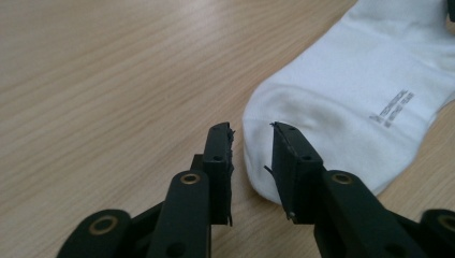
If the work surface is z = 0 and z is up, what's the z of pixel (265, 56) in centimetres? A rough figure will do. Measured up from the work surface, pixel (265, 56) is at 0 centimeters.
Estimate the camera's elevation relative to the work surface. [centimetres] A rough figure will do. The camera is 12 centimeters above the work surface.
